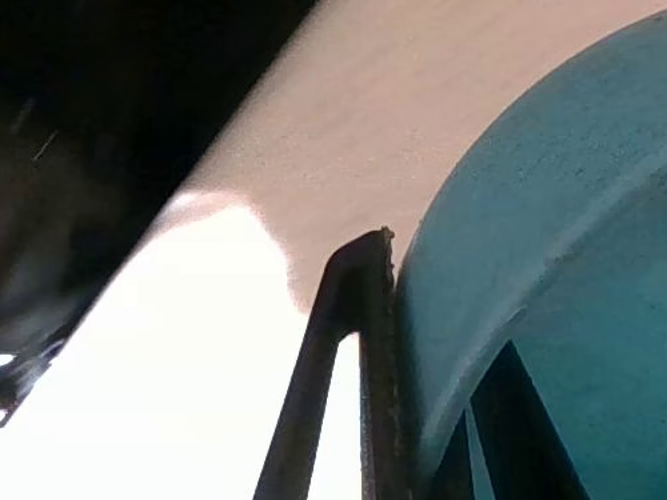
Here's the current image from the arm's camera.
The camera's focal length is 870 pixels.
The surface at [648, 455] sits 16.7 cm from the camera.
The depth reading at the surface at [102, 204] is 26.4 cm.
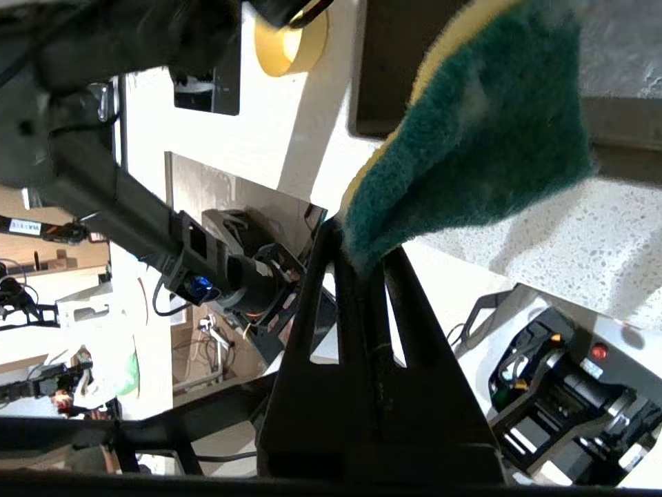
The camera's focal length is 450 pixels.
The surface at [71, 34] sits 32.4 cm from the camera.
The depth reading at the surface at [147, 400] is 155.4 cm.
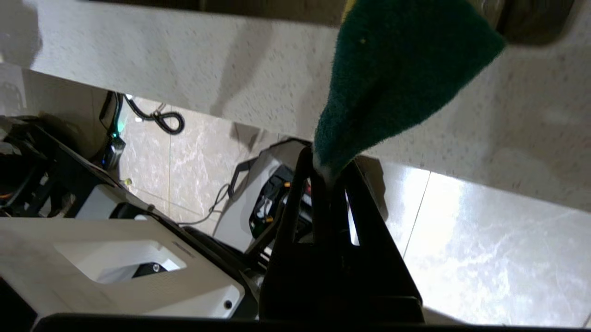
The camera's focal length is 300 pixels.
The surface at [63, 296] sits 21.0 cm from the camera.
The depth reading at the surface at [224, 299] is 38.3 cm.
